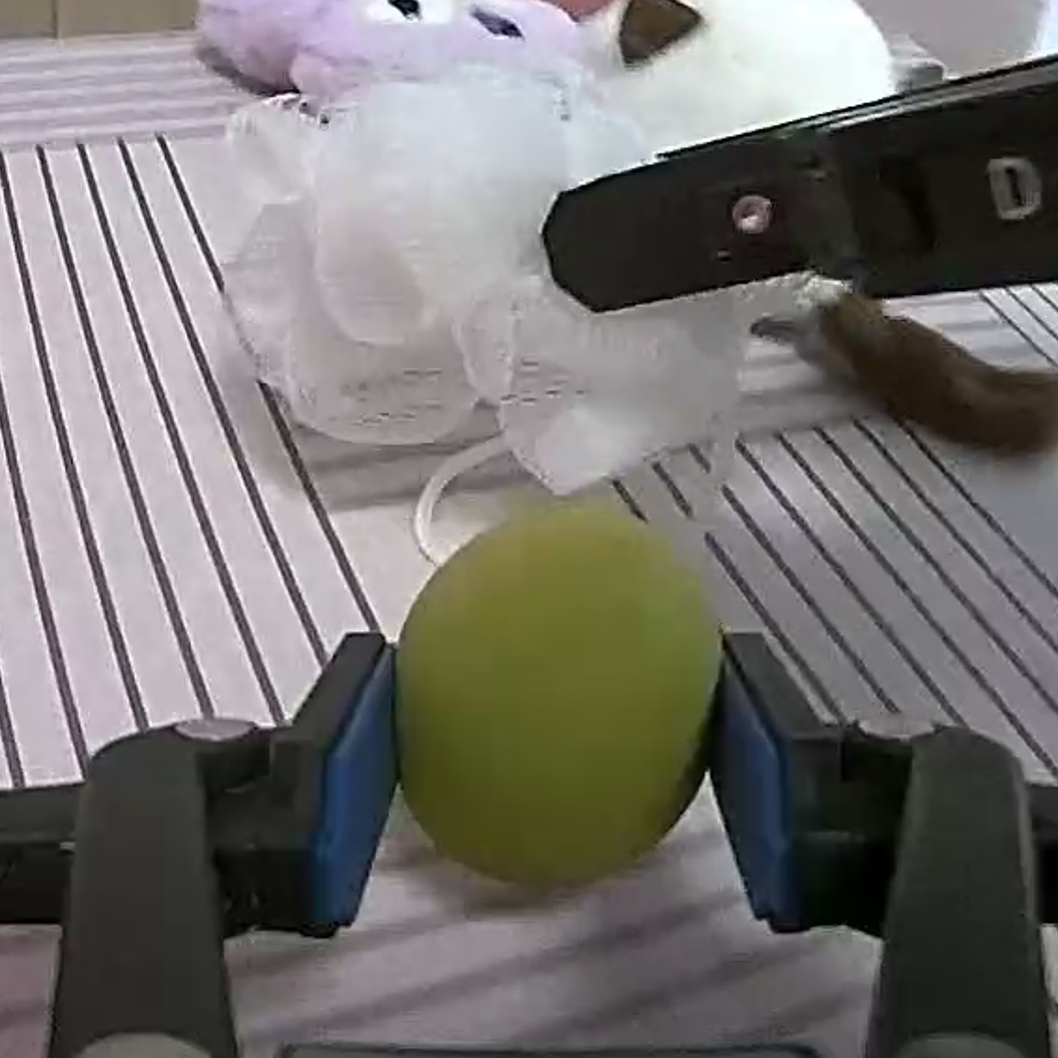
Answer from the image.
- the green soft ball seen at (559, 658) grasp width (m): 0.031
- closer to camera (the green soft ball seen at (559, 658) vs the purple plush seen at (320, 17)): green soft ball
